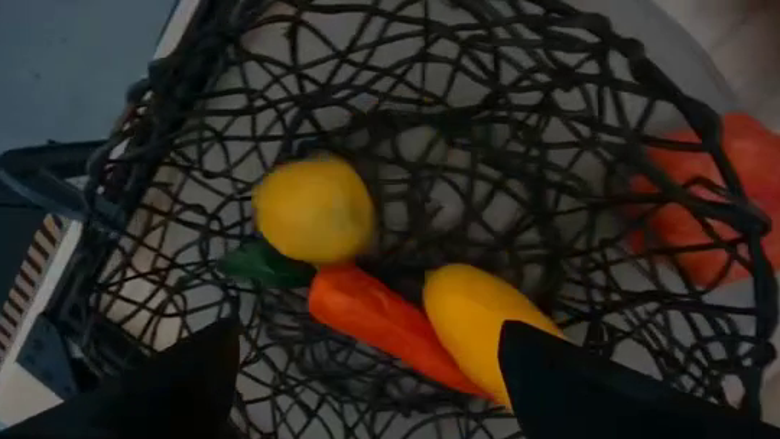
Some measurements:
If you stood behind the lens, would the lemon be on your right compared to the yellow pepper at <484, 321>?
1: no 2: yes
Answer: 1
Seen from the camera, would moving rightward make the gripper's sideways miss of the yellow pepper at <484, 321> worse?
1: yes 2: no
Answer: 2
